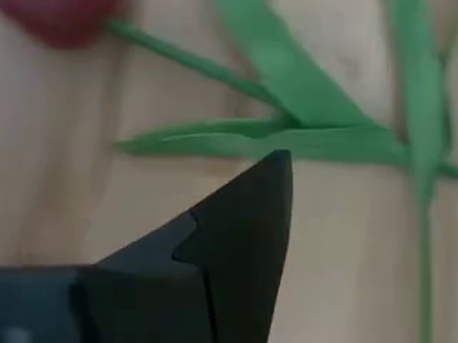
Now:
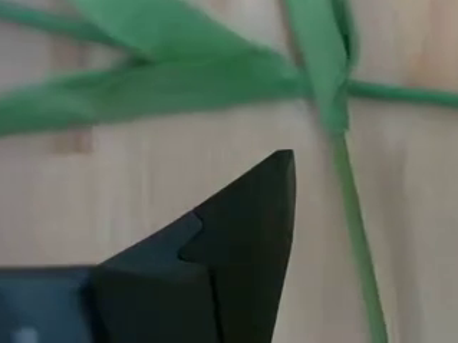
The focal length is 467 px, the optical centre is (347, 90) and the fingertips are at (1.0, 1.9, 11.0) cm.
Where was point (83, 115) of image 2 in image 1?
[241, 152]
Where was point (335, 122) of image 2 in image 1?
[422, 191]
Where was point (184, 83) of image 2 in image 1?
[317, 143]
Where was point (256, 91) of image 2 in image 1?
[370, 158]
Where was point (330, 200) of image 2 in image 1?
[409, 253]
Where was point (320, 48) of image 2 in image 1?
[424, 135]
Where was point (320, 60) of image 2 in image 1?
[422, 144]
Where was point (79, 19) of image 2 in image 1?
[253, 81]
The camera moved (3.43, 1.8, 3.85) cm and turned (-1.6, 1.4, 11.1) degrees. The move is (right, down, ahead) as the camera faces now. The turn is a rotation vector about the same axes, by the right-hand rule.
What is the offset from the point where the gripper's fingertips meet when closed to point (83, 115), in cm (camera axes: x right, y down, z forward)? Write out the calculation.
In image 1: (241, 152)
Lens distortion: small
With the camera's turn undone = (241, 152) rotated by (1.6, -1.4, -11.1) degrees = (242, 160)
Shift in x = 242 − 83 = 159 px
Pixels from centre = 242 − 347 = -105 px
Depth = (focal length × move right − pixels from centre × move ahead) ÷ shift = (467 × 3.43 − (-105) × 3.85) ÷ 159 = (1601.81 − (-404.25)) ÷ 159 = 2006.06 ÷ 159 = 12.6 cm
Right of the camera = (x − centre x) × depth ÷ focal length = (83 − 347) × 12.6 ÷ 467 = -7.1 cm
Down from the camera = (y − centre y) × depth ÷ focal length = (115 − 90) × 12.6 ÷ 467 = 0.7 cm
From the fingertips = (right, down, depth) − fingertips = (-7.1, 0.7, 12.6) − (1.0, 1.9, 11.0) = (-8.1, -1.2, 1.6) cm
Would the fingertips close on that exact spot? no
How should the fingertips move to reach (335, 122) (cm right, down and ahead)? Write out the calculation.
In image 1: (422, 191)
Lens distortion: small
With the camera's turn undone = (422, 191) rotated by (1.6, -1.4, -11.1) degrees = (427, 162)
Shift in x = 427 − 335 = 92 px
Pixels from centre = 427 − 347 = 80 px
Depth = (focal length × move right − pixels from centre × move ahead) ÷ shift = (467 × 3.43 − 80 × 3.85) ÷ 92 = (1601.81 − 308) ÷ 92 = 1293.81 ÷ 92 = 14.1 cm
Right of the camera = (x − centre x) × depth ÷ focal length = (335 − 347) × 14.1 ÷ 467 = -0.4 cm
Down from the camera = (y − centre y) × depth ÷ focal length = (122 − 90) × 14.1 ÷ 467 = 1.0 cm
From the fingertips = (right, down, depth) − fingertips = (-0.4, 1.0, 14.1) − (1.0, 1.9, 11.0) = (-1.4, -0.9, 3.1) cm
Would the fingertips close on that exact spot? no
